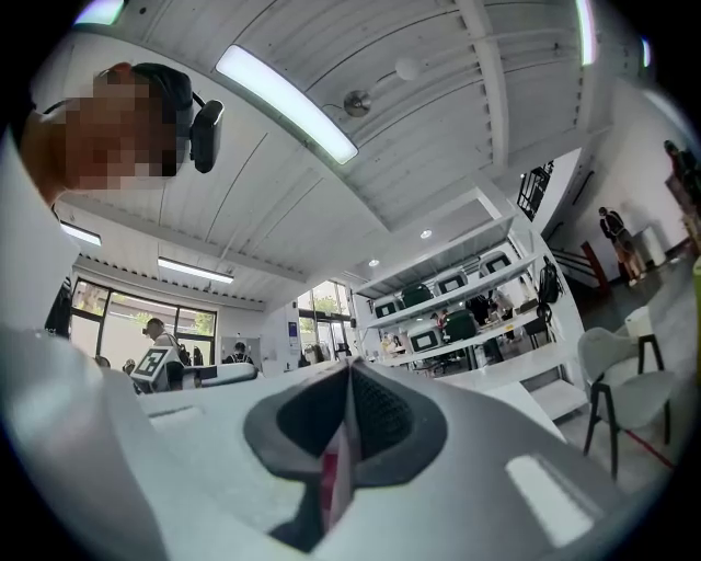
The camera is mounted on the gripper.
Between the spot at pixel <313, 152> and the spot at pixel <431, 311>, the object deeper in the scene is the spot at pixel <431, 311>.
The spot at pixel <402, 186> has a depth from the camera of 1.96 meters.
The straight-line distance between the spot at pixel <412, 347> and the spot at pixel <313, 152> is 2.04 meters.
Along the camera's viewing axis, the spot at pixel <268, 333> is 4.32 meters out.
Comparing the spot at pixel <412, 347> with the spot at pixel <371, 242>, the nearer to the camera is the spot at pixel <412, 347>.
